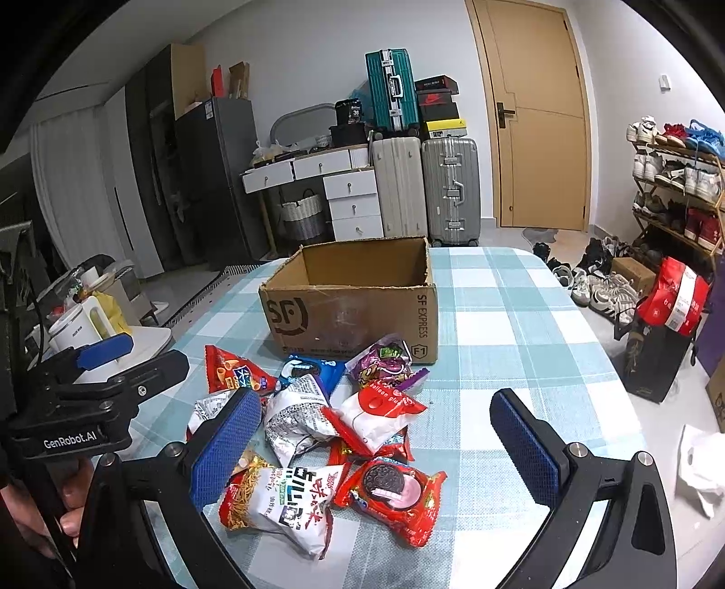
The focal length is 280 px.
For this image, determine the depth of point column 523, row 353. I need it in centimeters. roughly 29.8 centimeters
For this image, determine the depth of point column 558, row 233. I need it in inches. roughly 73.5 inches
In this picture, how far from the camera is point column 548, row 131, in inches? roughly 60.6 inches
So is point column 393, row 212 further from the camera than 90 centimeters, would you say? yes
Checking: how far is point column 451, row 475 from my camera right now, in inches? roughly 7.7 inches
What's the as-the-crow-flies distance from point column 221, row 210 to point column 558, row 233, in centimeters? roughly 272.9 centimeters
